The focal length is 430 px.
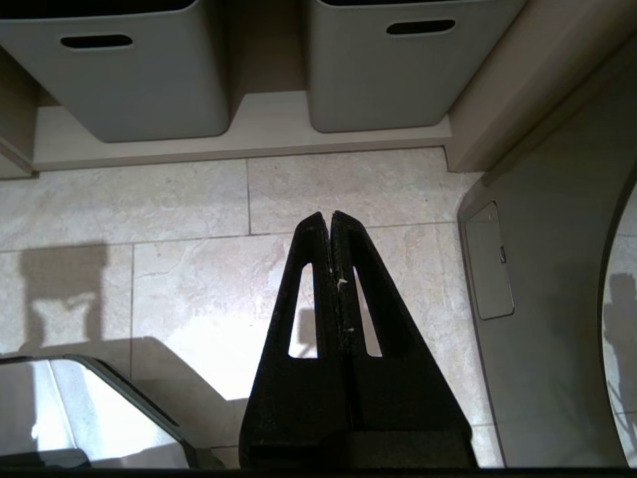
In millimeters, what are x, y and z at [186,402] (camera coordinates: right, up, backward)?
(-206, -254, -657)

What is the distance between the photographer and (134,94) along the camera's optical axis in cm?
57.9

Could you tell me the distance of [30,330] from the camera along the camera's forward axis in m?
0.67

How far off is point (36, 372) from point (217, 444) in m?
0.32

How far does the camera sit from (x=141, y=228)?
721 mm

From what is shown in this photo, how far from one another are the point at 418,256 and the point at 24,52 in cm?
62.7

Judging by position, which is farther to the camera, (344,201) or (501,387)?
(344,201)

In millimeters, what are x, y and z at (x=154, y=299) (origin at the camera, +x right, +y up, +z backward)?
(-270, -99, -692)

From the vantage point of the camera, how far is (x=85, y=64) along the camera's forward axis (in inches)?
19.90

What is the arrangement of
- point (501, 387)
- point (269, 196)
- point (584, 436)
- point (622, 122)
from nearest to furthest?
point (622, 122) < point (584, 436) < point (501, 387) < point (269, 196)

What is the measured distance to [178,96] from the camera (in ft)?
1.95

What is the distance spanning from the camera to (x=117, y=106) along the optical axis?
0.60m

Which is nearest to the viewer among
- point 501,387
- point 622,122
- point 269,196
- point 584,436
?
point 622,122

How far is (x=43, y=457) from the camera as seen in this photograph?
0.40 m

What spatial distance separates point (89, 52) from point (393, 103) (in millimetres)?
417

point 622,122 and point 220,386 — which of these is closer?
point 622,122

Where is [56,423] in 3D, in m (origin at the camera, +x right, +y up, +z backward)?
(-0.259, -0.183, -0.408)

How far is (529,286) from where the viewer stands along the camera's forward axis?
0.55 metres

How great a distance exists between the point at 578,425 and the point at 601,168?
0.27 metres

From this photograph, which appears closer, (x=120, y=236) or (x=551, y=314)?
(x=551, y=314)

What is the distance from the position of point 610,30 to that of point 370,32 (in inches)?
9.23

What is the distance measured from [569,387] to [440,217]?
0.35 m

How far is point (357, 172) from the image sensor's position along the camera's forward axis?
30.58 inches
